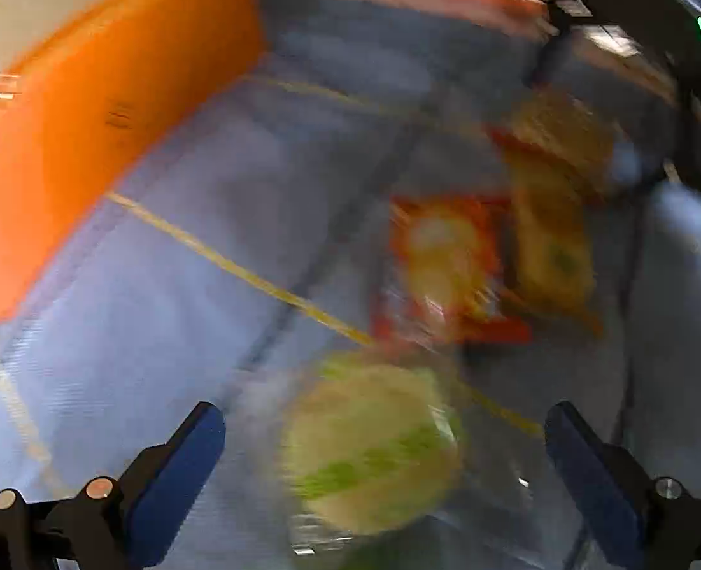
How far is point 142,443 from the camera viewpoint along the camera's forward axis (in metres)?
0.13

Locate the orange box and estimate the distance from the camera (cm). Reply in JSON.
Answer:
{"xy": [84, 125], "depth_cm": 20.0}

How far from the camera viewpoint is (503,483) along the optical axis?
113 mm

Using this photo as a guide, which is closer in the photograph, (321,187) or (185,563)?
(185,563)

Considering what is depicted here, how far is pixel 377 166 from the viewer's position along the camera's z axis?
0.672 feet

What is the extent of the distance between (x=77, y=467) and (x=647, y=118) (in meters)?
0.42

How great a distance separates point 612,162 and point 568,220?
0.165ft

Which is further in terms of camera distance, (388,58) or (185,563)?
(388,58)

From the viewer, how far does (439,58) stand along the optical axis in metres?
0.28

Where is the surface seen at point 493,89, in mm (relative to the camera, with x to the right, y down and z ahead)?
(99, -142, 244)

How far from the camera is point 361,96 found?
24.9 centimetres

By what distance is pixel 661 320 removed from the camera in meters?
0.14

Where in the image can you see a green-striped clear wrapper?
(374,445)

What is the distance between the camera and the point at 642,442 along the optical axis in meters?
0.11

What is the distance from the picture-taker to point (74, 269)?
0.629 feet

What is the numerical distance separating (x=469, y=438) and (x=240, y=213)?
0.15 metres

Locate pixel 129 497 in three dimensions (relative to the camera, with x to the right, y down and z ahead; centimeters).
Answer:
(-4.7, 4.3, 6.3)

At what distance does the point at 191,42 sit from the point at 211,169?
0.12 meters

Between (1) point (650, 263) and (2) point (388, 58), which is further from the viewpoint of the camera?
(2) point (388, 58)
